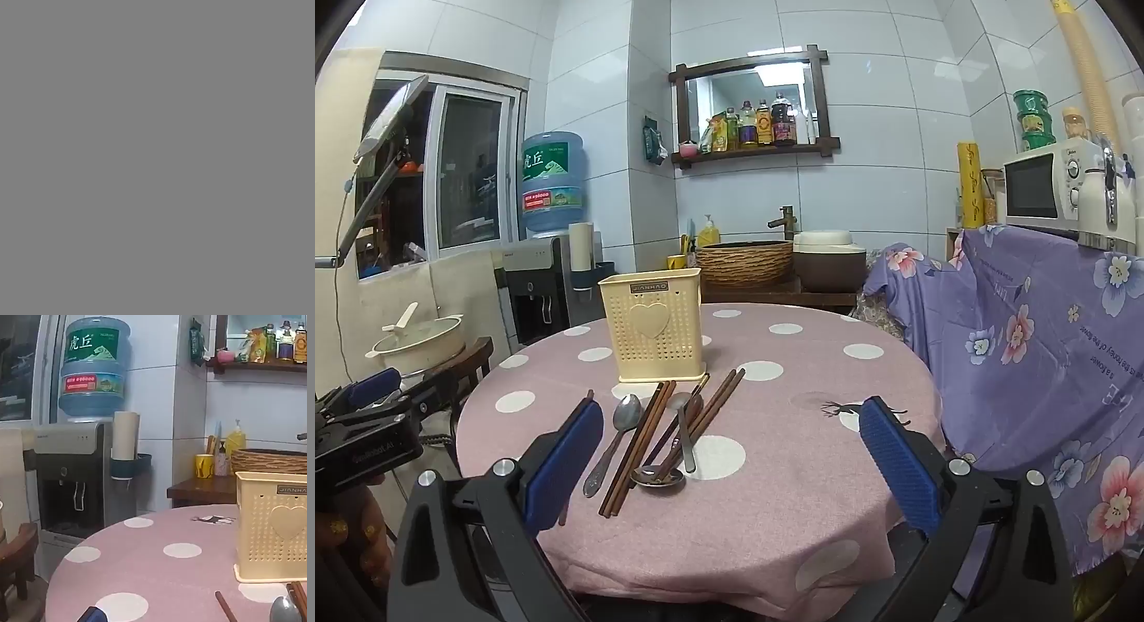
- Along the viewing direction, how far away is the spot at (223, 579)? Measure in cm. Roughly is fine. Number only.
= 40
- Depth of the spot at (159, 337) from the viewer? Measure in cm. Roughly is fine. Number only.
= 114
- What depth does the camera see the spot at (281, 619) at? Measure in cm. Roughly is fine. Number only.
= 27
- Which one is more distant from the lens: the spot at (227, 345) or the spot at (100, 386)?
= spot at (227, 345)
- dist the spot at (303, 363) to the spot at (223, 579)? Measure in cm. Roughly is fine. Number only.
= 117
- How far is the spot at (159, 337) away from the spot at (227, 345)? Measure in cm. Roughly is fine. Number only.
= 46
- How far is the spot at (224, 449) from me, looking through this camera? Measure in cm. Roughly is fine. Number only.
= 135
